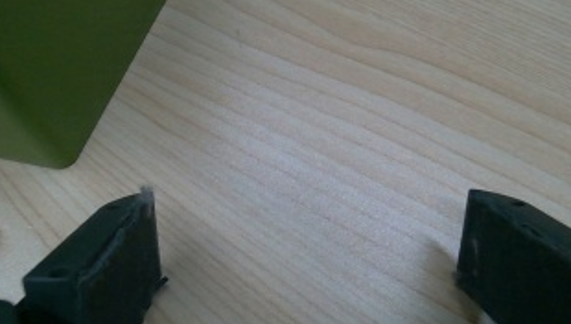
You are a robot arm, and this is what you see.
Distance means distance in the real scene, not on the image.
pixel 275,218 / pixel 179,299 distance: 43mm.
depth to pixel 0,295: 132mm.
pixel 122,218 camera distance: 82mm.
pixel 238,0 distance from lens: 203mm.
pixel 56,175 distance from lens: 156mm.
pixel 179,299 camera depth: 131mm.
